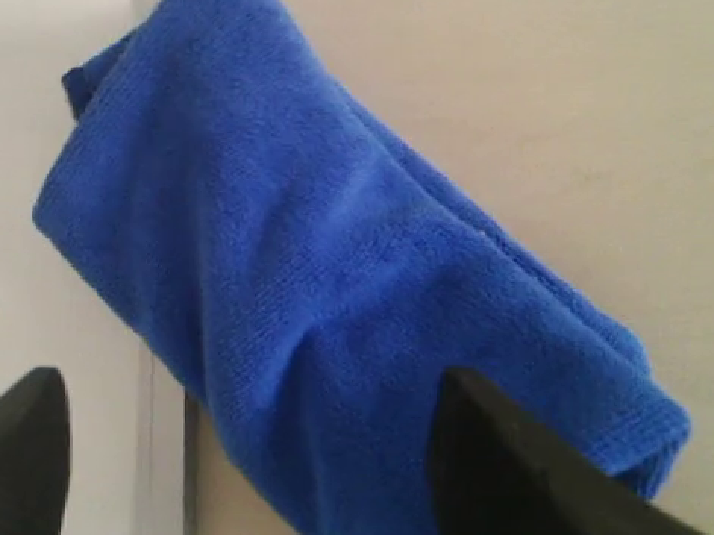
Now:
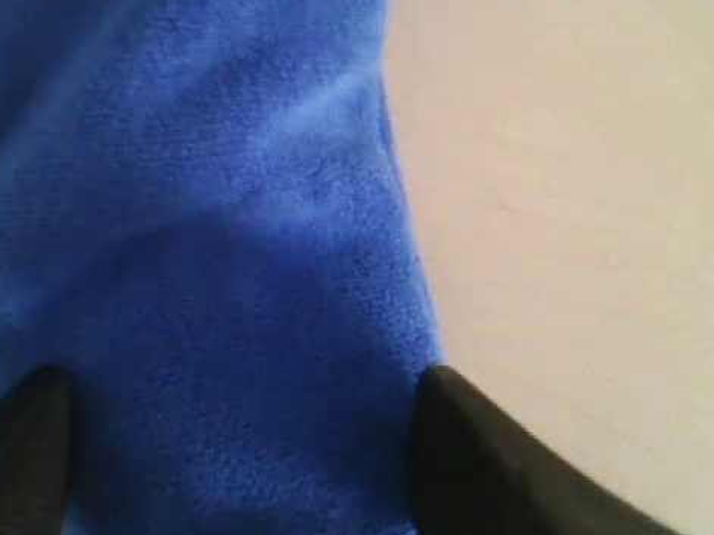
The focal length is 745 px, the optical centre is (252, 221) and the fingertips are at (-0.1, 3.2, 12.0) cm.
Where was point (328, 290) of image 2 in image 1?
[439, 311]
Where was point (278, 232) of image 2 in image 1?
[381, 293]
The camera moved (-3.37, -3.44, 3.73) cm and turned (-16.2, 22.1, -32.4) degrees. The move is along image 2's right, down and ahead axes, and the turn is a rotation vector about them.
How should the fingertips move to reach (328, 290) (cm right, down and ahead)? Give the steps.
Match in image 1: (439, 311)
Lens distortion: small
Without the rotation = (439, 311) rotated by (16.2, -22.1, 32.4) degrees = (143, 113)
Parallax in x = 143 − 328 = -185 px
Pixels from centre = 143 − 252 = -109 px
Depth = (focal length × move right − pixels from centre × move ahead) ÷ parallax = (745 × (-3.37) − (-109) × 3.73) ÷ (-185) = (-2510.65 − (-406.57)) ÷ (-185) = -2104.08 ÷ (-185) = 11.4 cm
Right of the camera = (x − centre x) × depth ÷ focal length = (328 − 252) × 11.4 ÷ 745 = 1.2 cm
Down from the camera = (y − centre y) × depth ÷ focal length = (290 − 221) × 11.4 ÷ 745 = 1.1 cm
From the fingertips = (right, down, depth) − fingertips = (1.2, 1.1, 11.4) − (-0.1, 3.2, 12.0) = (1.3, -2.1, -0.6) cm
Between the fingers? no
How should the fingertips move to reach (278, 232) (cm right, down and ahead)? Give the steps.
Match in image 1: (381, 293)
Lens distortion: small
Without the rotation = (381, 293) rotated by (16.2, -22.1, 32.4) degrees = (103, 66)
Parallax in x = 103 − 278 = -175 px
Pixels from centre = 103 − 252 = -149 px
Depth = (focal length × move right − pixels from centre × move ahead) ÷ parallax = (745 × (-3.37) − (-149) × 3.73) ÷ (-175) = (-2510.65 − (-555.77)) ÷ (-175) = -1954.88 ÷ (-175) = 11.2 cm
Right of the camera = (x − centre x) × depth ÷ focal length = (278 − 252) × 11.2 ÷ 745 = 0.4 cm
Down from the camera = (y − centre y) × depth ÷ focal length = (232 − 221) × 11.2 ÷ 745 = 0.2 cm
From the fingertips = (right, down, depth) − fingertips = (0.4, 0.2, 11.2) − (-0.1, 3.2, 12.0) = (0.5, -3.0, -0.8) cm
Between the fingers? no
